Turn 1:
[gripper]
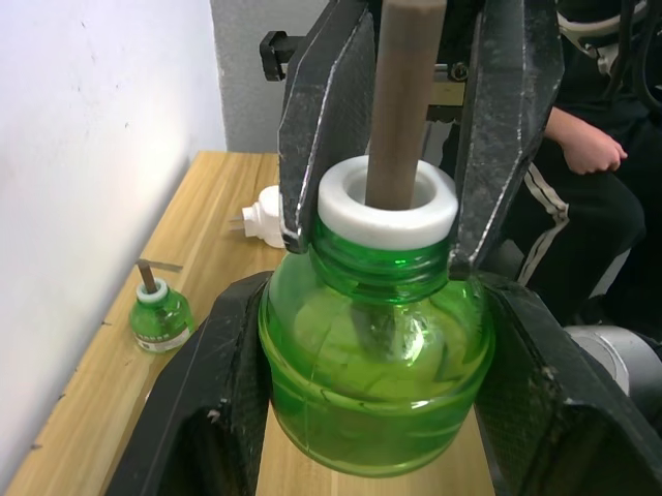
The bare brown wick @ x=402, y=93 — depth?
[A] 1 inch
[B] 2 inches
[B]
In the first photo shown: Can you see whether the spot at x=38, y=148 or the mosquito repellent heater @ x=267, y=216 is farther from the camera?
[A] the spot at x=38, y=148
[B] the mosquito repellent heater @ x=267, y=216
[B]
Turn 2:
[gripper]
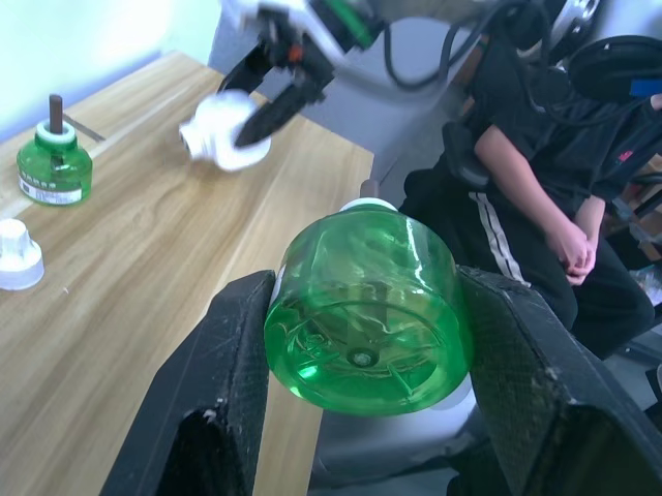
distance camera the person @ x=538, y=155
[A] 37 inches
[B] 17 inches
[A]
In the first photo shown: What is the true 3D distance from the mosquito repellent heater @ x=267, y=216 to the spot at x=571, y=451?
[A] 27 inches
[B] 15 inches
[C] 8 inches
[B]
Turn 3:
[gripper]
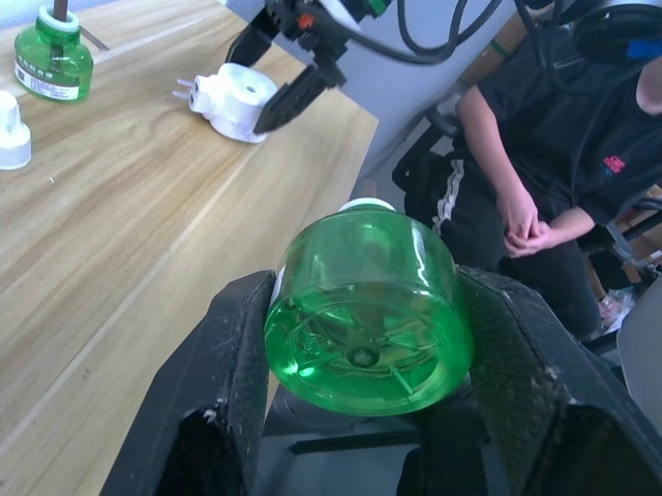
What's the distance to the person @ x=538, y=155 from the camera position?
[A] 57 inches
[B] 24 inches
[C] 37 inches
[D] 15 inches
[C]
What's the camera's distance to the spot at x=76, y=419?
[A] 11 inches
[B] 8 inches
[B]
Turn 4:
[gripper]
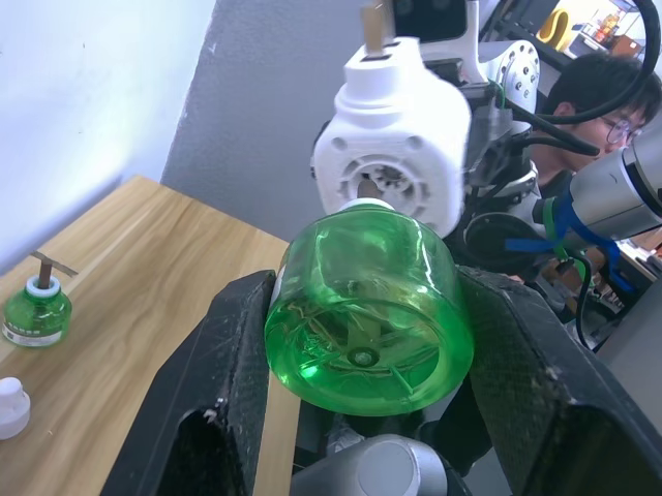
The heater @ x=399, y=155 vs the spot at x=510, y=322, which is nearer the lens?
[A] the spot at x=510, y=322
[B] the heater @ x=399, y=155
[A]
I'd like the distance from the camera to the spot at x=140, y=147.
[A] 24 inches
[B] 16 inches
[A]
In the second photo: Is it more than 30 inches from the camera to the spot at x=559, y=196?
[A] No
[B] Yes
[B]
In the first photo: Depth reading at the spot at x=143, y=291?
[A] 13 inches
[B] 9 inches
[A]
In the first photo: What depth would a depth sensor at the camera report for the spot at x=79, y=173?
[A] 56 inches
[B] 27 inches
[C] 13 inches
[C]
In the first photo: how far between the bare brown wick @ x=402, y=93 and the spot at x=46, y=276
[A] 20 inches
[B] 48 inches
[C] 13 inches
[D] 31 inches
[C]
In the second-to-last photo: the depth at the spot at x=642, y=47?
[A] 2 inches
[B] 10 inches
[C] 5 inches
[B]
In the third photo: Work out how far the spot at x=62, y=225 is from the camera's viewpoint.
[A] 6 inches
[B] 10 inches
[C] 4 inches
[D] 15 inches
[B]
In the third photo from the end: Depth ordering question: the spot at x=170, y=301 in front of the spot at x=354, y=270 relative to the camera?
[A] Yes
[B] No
[B]
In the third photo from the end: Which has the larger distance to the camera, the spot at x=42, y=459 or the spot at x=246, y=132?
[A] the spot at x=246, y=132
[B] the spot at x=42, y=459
[A]
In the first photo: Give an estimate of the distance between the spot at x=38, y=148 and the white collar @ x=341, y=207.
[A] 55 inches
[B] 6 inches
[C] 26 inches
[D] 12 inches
[D]
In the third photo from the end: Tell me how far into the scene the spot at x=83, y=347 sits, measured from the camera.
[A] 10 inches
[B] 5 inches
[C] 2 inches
[A]
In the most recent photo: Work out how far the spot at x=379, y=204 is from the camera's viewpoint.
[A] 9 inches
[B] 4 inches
[B]
